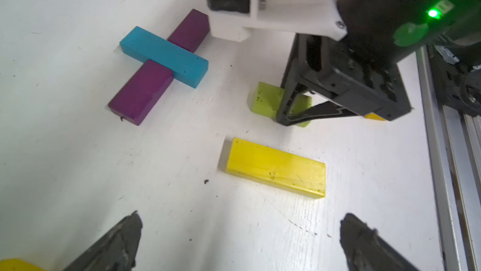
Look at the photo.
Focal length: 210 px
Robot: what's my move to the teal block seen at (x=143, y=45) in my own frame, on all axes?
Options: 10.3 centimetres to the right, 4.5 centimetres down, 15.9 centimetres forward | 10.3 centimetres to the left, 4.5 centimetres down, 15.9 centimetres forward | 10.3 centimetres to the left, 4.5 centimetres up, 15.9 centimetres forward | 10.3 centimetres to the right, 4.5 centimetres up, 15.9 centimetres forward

10.3 centimetres to the left, 4.5 centimetres up, 15.9 centimetres forward

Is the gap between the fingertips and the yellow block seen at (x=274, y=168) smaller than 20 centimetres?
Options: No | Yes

Yes

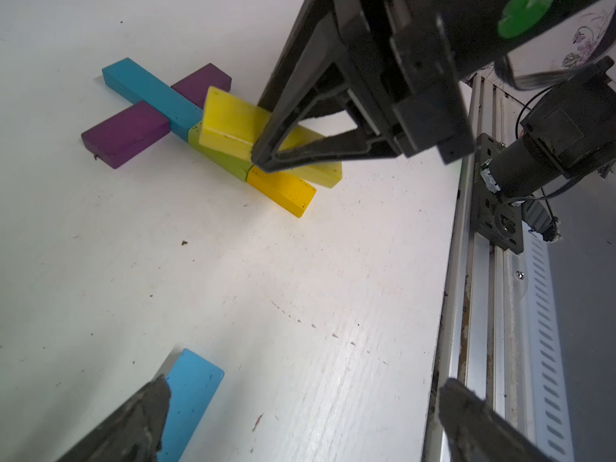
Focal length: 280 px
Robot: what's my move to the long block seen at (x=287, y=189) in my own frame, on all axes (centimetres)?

1.4 centimetres to the left, 1.1 centimetres up, 17.7 centimetres forward.

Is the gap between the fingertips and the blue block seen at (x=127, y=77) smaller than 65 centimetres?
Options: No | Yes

Yes

